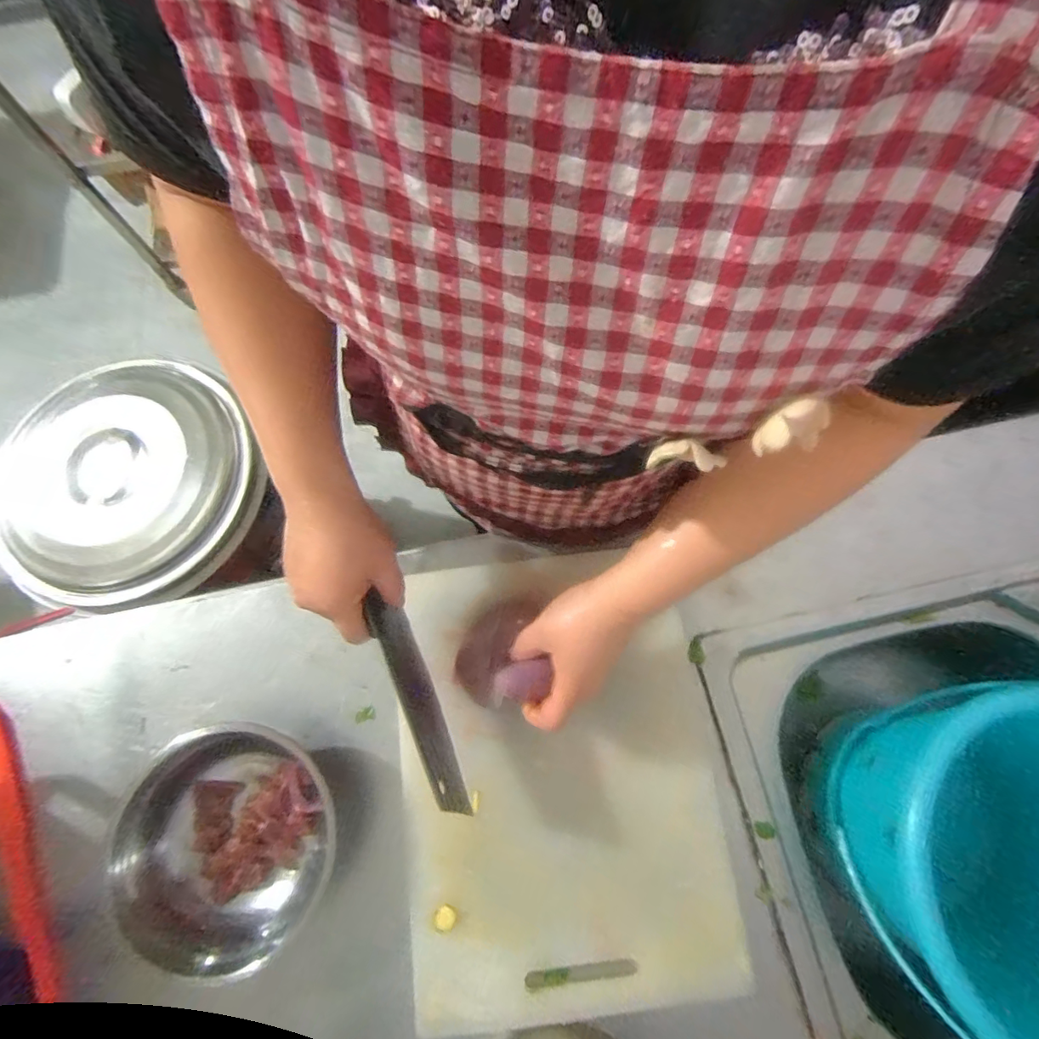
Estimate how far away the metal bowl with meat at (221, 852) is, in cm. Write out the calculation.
Edges: (223, 725), (223, 981)
Physical size ≈ 21.5 cm
Apparent size = 981 - 725 = 256 px
Focal length ≈ 510 px
Distance from the camera = focal length × physical size / apparent size = 510 × 21.5 / 256 = 42.8 cm
